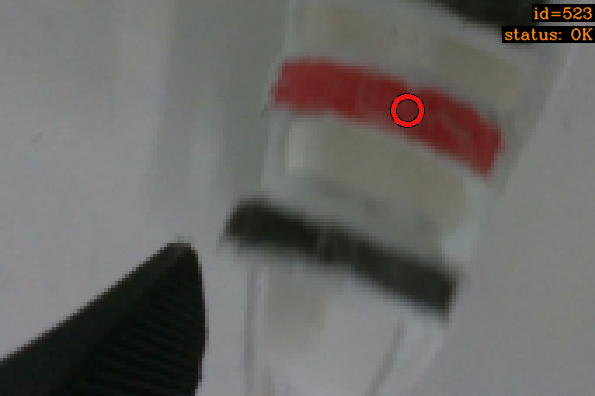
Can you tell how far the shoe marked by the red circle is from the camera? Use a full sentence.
In this image, the depth of the shoe marked by the red circle is roughly 110 millimeters.
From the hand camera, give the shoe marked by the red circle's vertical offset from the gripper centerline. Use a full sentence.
To line the gripper up with the shoe marked by the red circle in its own frame, it must move 36 millimeters up.
